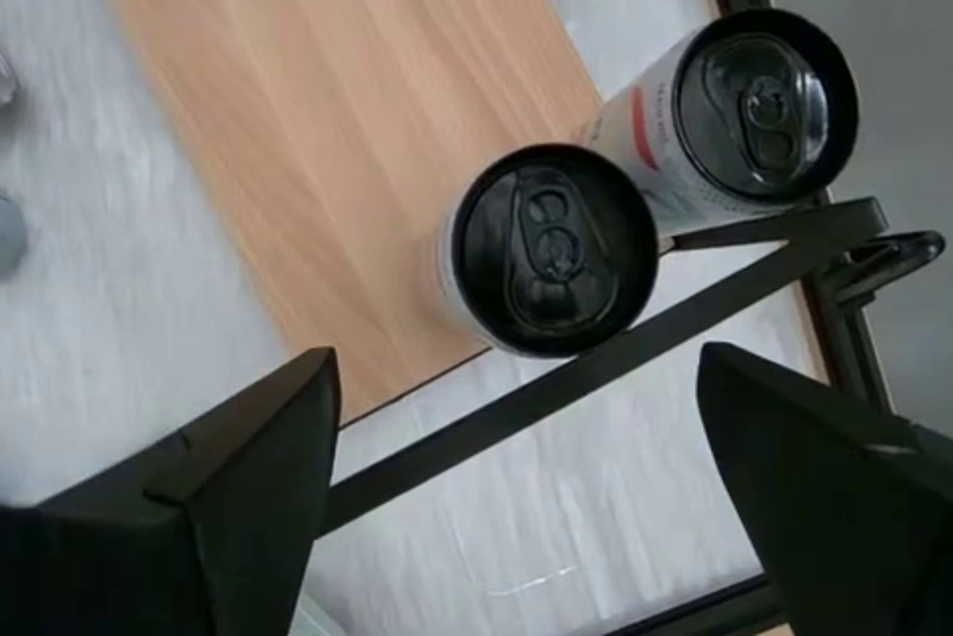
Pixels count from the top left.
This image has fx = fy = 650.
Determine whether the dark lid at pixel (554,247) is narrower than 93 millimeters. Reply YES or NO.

YES.

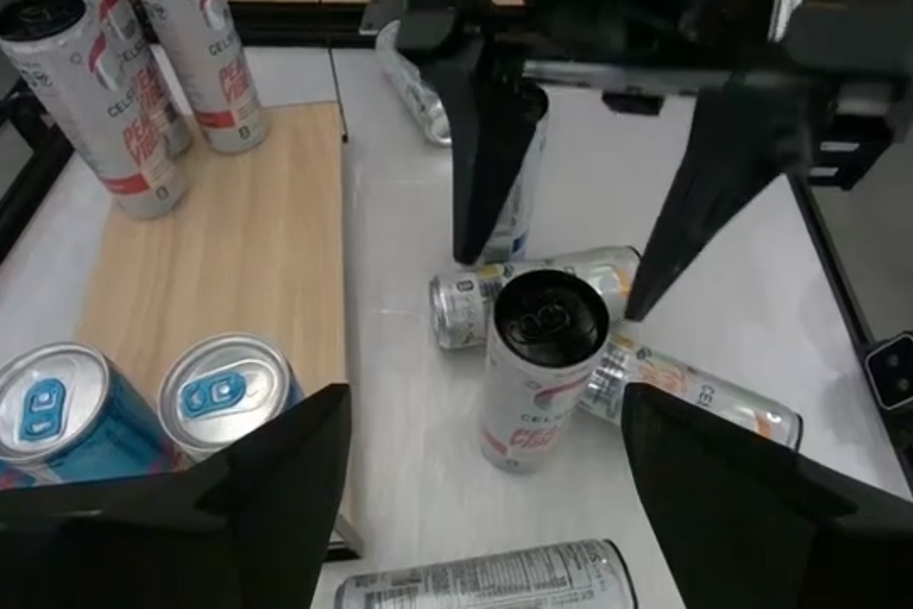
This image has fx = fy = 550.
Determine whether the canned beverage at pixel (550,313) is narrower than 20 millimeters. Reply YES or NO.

NO.

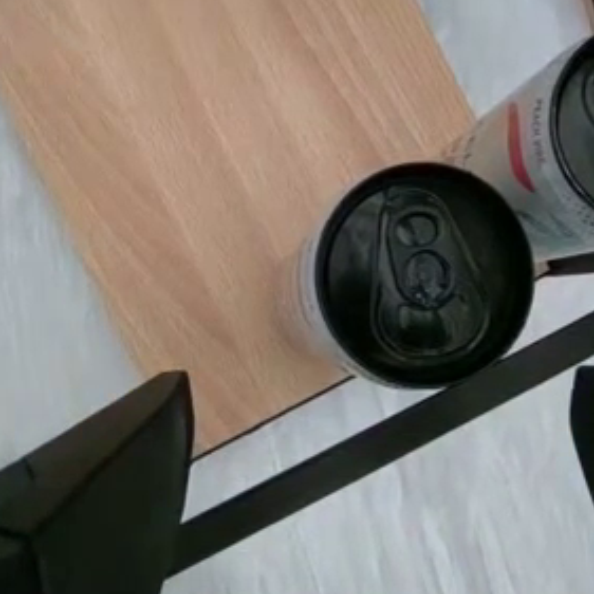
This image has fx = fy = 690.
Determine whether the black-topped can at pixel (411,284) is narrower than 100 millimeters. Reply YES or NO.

YES.

